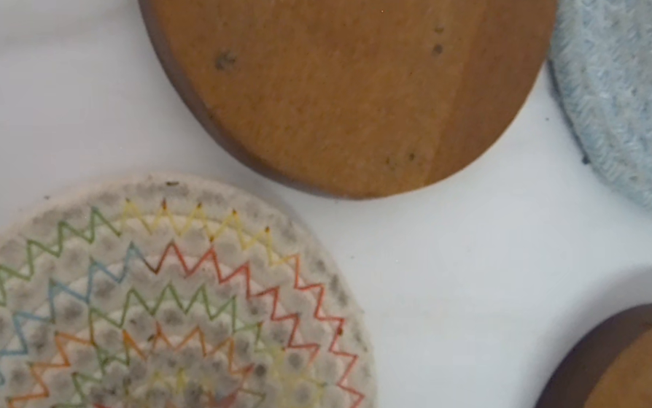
**I need the depth offset of pixel (452,222) relative to the cream woven coaster seen at (146,380), please. [cm] Just the number.**
4.7

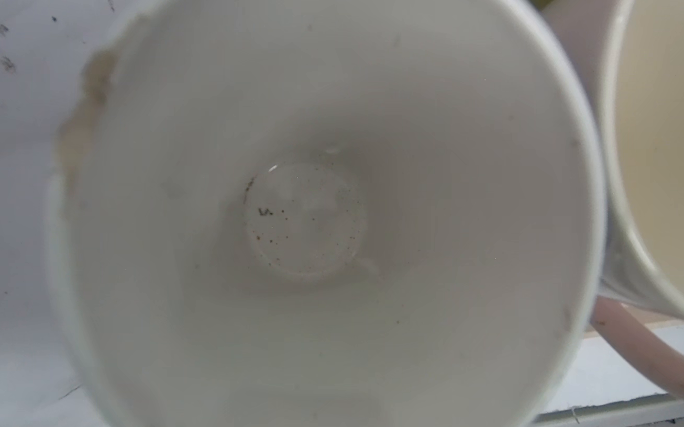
**I need the depth offset of pixel (654,396) relative to pixel (670,356), please. [cm] Just the number.**
9.2

